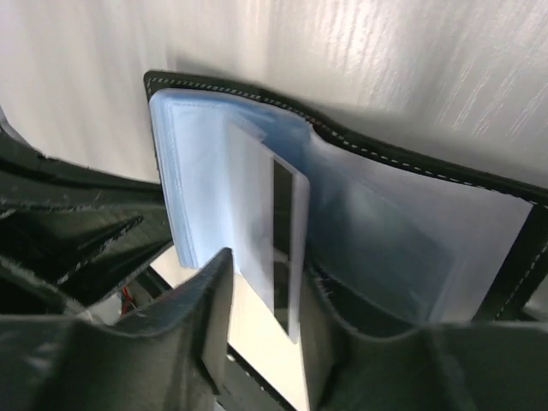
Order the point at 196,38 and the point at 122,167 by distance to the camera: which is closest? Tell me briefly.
The closer one is the point at 196,38.

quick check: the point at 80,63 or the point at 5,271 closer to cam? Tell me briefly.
The point at 5,271 is nearer the lens.

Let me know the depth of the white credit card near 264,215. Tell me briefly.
Maybe 12.5 cm.

